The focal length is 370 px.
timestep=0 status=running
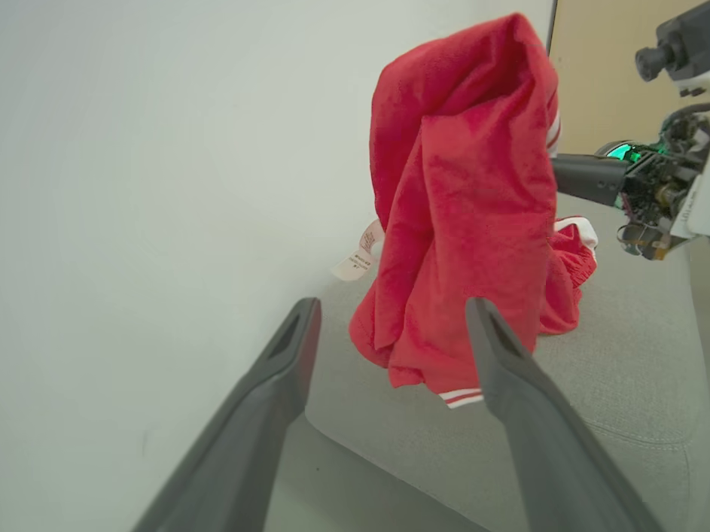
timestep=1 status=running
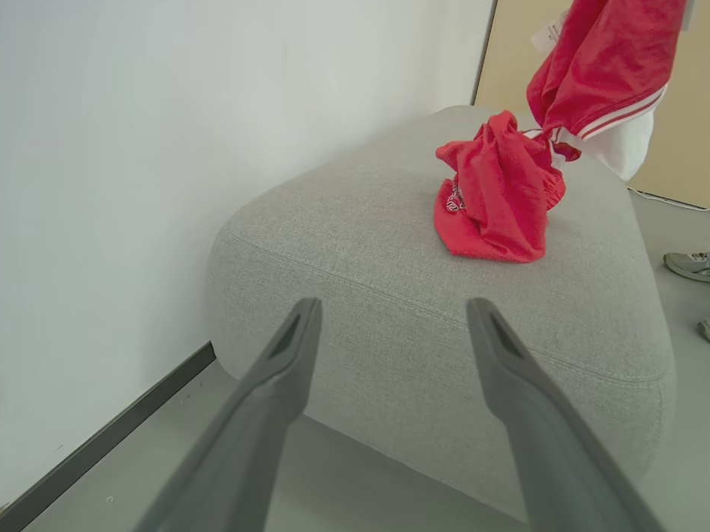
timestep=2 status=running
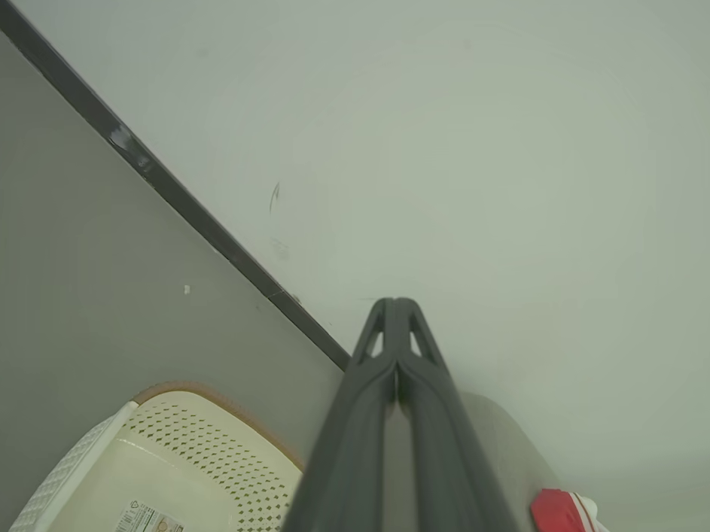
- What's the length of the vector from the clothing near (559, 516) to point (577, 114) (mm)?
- approx. 564 mm
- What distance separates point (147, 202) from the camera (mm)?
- approx. 622 mm
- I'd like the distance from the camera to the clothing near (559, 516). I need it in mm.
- approx. 497 mm
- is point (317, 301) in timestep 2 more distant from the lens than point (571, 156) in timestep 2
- yep
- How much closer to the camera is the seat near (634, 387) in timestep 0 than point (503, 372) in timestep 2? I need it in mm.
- 405 mm
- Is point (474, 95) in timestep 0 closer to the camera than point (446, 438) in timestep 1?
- yep
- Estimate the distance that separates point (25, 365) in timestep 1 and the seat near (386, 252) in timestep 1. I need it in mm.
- approx. 405 mm
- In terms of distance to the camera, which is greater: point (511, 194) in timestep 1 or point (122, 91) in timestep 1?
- point (122, 91) in timestep 1
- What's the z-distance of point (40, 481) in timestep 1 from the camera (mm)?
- approx. 479 mm
